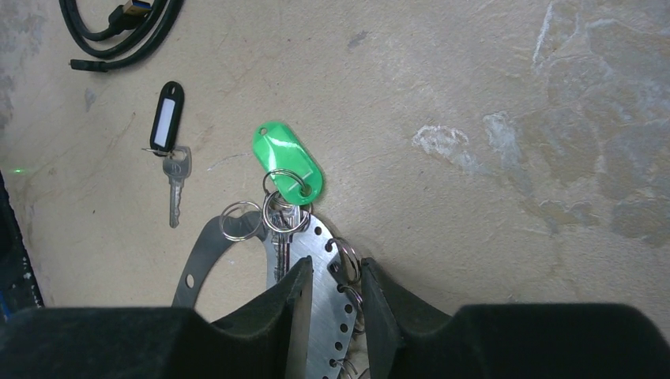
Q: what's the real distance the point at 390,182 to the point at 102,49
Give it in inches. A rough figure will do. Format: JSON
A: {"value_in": 10}
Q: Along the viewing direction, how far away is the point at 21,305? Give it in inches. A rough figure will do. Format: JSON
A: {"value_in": 13}
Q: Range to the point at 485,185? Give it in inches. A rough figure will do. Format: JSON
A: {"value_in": 5}
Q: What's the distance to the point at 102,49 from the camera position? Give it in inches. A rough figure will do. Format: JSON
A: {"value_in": 10}
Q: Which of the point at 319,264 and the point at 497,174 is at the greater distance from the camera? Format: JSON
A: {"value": "point at 319,264"}
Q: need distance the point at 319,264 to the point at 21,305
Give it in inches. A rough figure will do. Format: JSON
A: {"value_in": 14}
